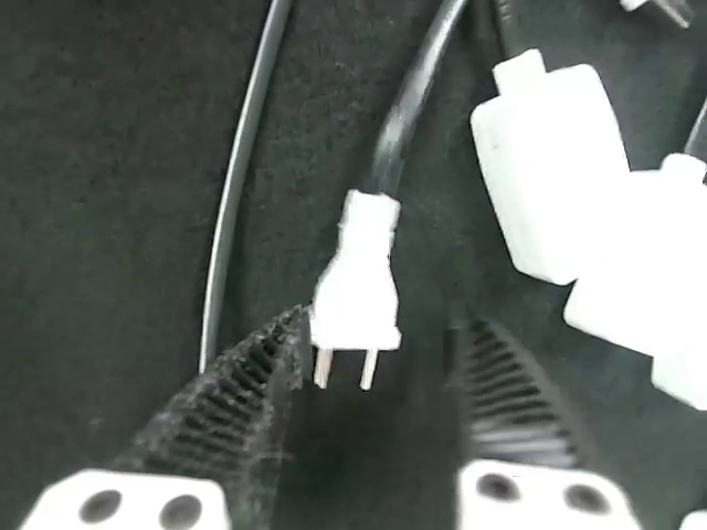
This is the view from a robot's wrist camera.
A string stretched from pixel (93, 331) to the plug @ (356, 282) would measure 66 millimetres.
A string stretched from pixel (640, 276) to pixel (371, 50) would measure 99 millimetres.
A string stretched from pixel (72, 251) to pixel (580, 122) would measure 130 millimetres.
A string stretched from pixel (420, 257) to pixel (260, 368) would measure 61 millimetres.
The camera sees the plug @ (356, 282) at a depth of 126 millimetres.
Between pixel (260, 368) and pixel (640, 276), the more distant from the lens is pixel (640, 276).
Looking through the camera, pixel (371, 50) is about 130 millimetres away.
